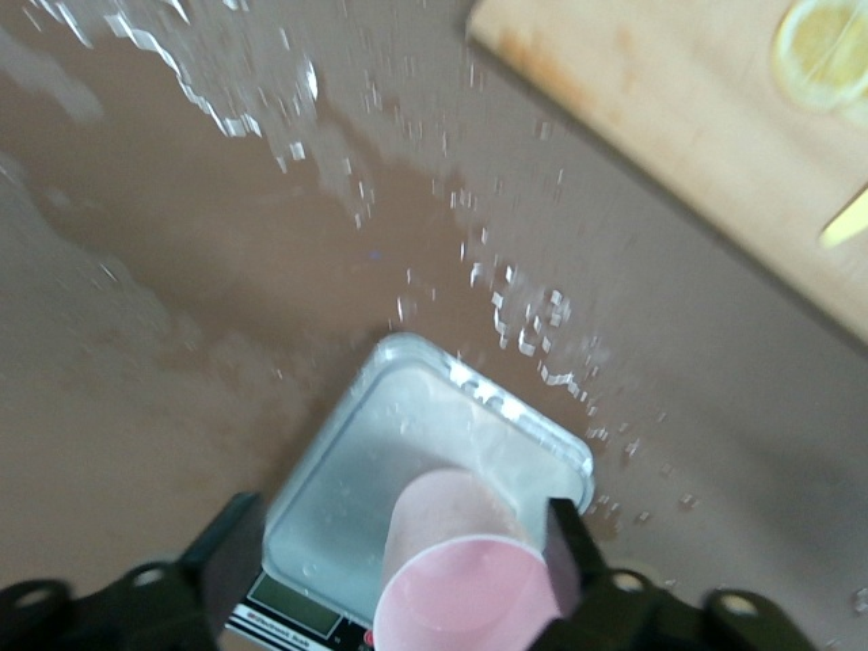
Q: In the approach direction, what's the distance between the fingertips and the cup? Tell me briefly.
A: 9.0 cm ahead.
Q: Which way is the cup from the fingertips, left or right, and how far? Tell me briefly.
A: Estimate: 2.5 cm right.
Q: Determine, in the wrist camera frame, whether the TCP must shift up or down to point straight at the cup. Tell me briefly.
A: Down, toward the cup.
